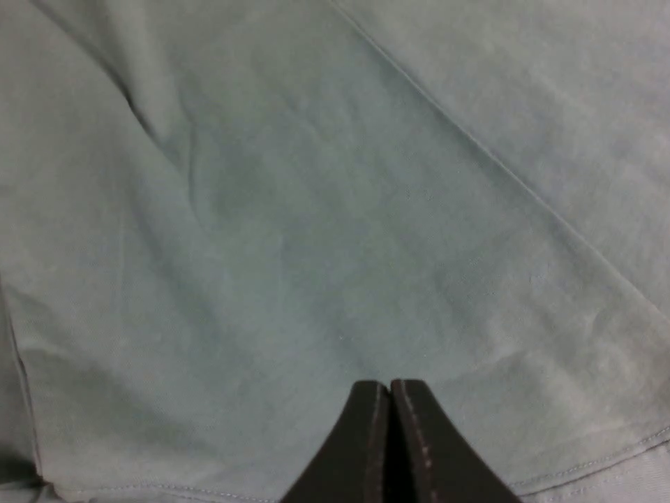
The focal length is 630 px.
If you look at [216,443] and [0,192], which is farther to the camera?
[0,192]

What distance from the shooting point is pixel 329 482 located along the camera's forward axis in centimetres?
8.0

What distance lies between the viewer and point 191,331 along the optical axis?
0.803 feet

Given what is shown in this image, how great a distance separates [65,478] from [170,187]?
4.59 inches

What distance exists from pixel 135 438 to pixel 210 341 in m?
0.04

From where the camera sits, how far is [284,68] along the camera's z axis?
0.928ft

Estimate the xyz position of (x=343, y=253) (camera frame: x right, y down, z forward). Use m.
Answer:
(0.003, 0.001, 0.252)

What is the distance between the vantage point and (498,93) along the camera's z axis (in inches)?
10.75

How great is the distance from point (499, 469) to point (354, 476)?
0.16 m

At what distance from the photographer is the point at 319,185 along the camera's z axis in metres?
0.26

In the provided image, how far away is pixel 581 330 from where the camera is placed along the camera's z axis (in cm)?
23.7

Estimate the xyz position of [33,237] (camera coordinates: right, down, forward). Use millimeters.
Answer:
(-121, -5, 263)

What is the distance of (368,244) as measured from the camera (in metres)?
0.25

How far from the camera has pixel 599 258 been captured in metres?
0.25

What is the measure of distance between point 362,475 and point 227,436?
0.16 m

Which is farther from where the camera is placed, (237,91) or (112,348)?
(237,91)

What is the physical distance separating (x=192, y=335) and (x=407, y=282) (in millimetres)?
85

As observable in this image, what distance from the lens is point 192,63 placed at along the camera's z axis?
0.29 meters

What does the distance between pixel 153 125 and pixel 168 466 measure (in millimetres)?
142

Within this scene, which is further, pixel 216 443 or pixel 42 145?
pixel 42 145

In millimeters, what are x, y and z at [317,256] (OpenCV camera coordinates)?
(-7, 2, 252)
